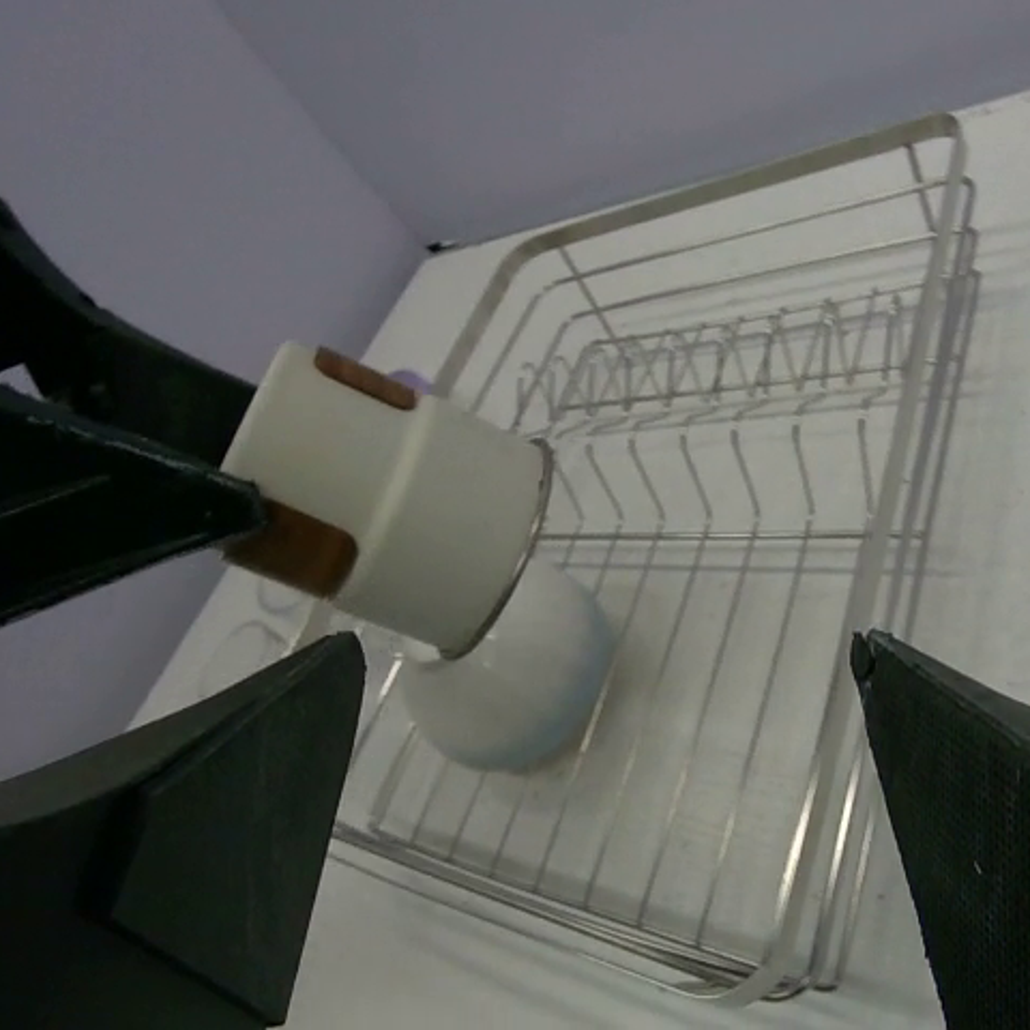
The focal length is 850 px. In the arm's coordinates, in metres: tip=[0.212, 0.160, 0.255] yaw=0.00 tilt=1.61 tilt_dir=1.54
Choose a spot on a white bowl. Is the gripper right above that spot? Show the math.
White bowl: at (501, 707)
Spot straight below the gripper: (975, 957)
Error right in the picture ≈ -0.172 m
Error up in the picture ≈ 0.122 m
Picture right, in the arm's axes = (cos(yaw), sin(yaw)) = (cos(0.00), sin(0.00)) = (1.000, 0.000)
Picture up, in the arm's axes = (-sin(yaw), cos(yaw)) = (0.000, 1.000)
Move = error right * picture right + error up * picture up = -0.172 * (1.000, 0.000) + 0.122 * (0.000, 1.000) = (-0.172, 0.122) m
New position = tip + move = (0.212, 0.160) + (-0.172, 0.122) = (0.040, 0.282) m
Length of the move = sqrt((-0.172)^2 + 0.122^2) = 0.211 m
Lined up (within 0.02 m)? 0.211 >= 0.02, so no
